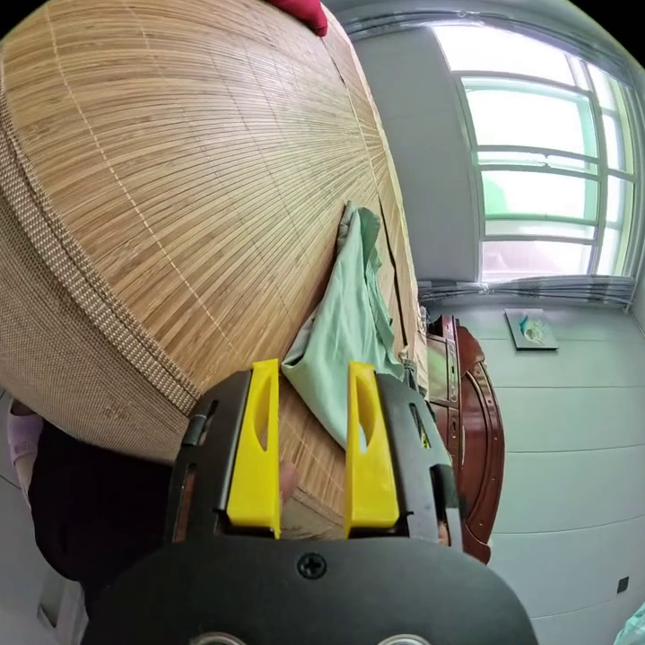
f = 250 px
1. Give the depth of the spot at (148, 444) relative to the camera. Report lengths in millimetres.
112
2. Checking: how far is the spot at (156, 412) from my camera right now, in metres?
0.102
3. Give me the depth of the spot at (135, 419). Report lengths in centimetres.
10.0
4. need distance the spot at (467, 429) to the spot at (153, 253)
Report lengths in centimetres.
184.4
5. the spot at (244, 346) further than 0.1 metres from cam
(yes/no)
yes
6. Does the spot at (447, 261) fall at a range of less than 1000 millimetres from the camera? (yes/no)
no
